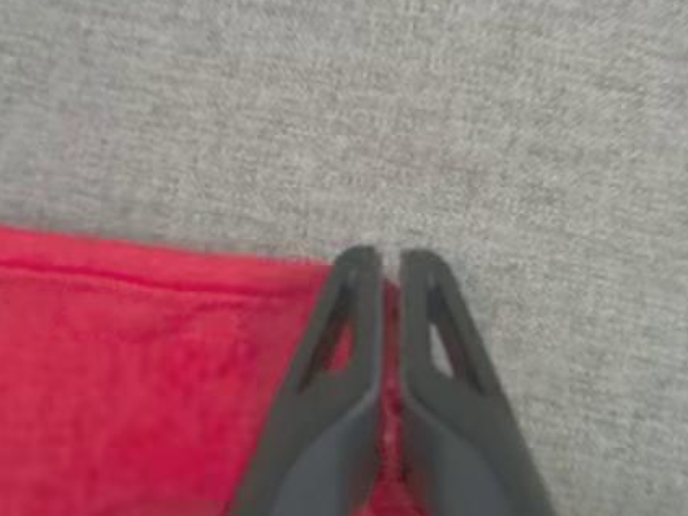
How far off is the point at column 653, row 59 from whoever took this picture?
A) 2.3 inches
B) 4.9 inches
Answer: B) 4.9 inches
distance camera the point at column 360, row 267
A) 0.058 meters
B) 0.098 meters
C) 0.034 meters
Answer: B) 0.098 meters
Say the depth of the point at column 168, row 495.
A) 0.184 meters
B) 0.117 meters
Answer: B) 0.117 meters
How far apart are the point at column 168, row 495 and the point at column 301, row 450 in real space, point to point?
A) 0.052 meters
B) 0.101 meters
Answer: A) 0.052 meters
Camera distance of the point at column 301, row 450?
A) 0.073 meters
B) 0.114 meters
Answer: A) 0.073 meters
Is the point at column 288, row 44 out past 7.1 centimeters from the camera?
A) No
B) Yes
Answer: B) Yes
